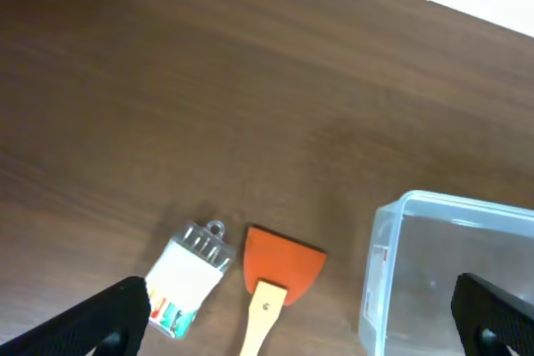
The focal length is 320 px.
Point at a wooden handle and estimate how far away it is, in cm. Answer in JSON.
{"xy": [266, 305], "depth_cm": 35.5}
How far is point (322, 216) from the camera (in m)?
0.393
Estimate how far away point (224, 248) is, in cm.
35.3
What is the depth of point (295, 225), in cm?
38.7
